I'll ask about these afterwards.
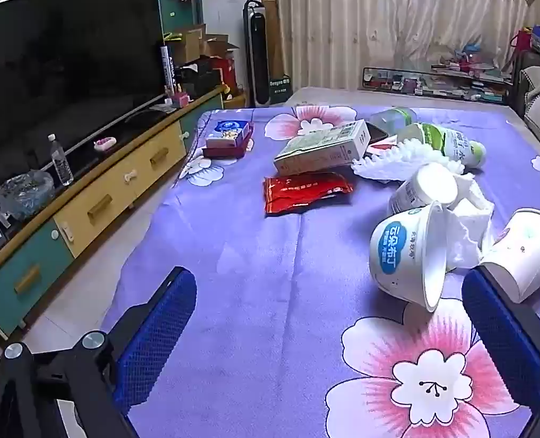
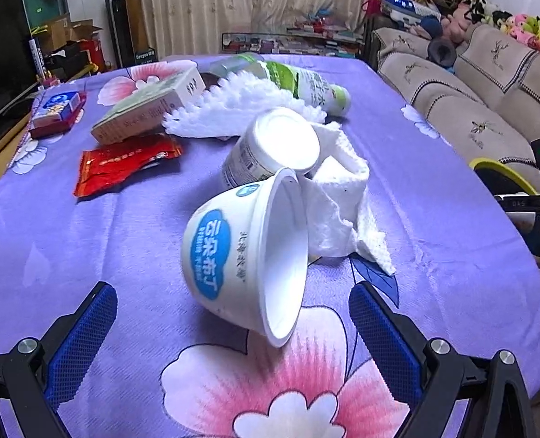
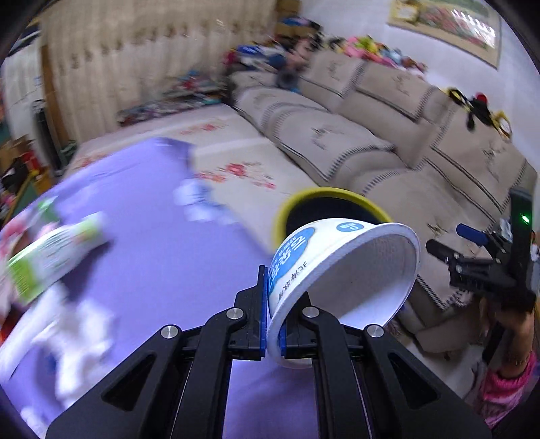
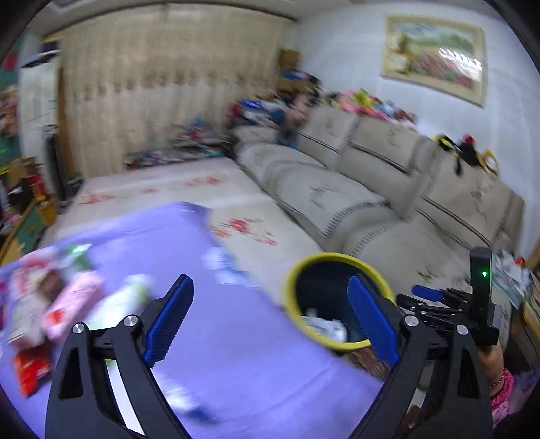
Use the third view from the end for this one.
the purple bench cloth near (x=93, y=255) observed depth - 18.7 centimeters.
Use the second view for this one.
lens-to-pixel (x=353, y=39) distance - 214.4 centimeters.
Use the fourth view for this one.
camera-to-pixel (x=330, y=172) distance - 149.0 centimeters.
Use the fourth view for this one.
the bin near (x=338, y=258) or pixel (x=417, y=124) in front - The bin near (x=338, y=258).
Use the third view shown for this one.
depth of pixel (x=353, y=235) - 7.7 centimeters.
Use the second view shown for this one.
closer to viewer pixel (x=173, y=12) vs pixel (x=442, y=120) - Pixel (x=442, y=120).
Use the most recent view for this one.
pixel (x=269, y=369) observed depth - 20.3 centimeters.
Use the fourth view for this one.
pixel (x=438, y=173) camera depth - 96.9 centimeters.
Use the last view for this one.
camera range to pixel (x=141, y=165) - 198.5 centimeters.
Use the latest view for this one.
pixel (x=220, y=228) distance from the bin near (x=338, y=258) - 92.8 centimeters.
